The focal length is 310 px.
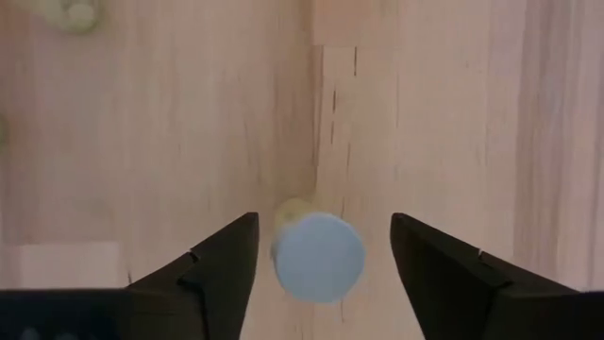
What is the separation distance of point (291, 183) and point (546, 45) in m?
0.158

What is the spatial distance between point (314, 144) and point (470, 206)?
89mm

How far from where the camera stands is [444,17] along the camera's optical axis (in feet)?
0.510

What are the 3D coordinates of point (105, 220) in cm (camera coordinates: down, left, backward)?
(2.1, 8.6, -13.3)

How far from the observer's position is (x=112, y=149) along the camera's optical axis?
0.435ft

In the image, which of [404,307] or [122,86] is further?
[404,307]

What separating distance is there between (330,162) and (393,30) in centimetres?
7.4

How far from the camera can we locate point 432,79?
6.12 inches

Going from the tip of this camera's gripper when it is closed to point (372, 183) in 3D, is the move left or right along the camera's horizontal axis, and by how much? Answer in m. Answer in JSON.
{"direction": "right", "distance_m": 0.024}

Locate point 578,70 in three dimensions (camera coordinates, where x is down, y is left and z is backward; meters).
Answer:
(-0.056, -0.153, -0.167)

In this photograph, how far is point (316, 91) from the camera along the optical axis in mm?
145

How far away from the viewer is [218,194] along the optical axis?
142mm

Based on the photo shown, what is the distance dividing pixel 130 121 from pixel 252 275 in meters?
0.092

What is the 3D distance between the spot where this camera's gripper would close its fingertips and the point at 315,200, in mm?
36

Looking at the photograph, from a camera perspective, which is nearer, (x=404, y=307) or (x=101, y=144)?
(x=101, y=144)

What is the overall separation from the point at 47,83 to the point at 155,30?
5.0 centimetres

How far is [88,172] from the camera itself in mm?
131

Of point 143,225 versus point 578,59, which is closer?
point 143,225

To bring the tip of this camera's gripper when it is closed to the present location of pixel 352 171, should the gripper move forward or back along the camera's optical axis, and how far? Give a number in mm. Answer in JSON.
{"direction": "forward", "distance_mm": 39}

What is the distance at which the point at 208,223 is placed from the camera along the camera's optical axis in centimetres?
14.2

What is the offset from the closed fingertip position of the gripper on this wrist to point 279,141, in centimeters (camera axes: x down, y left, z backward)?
(-3.3, 2.1, -3.5)

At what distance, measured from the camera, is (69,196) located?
0.428 ft

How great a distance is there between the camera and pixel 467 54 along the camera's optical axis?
15.8 centimetres

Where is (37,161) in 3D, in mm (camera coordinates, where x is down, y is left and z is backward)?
(-4, 112, -128)

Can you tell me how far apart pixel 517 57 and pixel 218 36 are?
0.509ft
